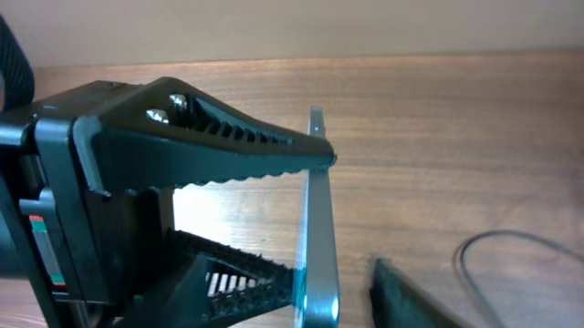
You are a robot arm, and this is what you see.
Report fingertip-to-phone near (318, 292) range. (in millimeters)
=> 29 mm
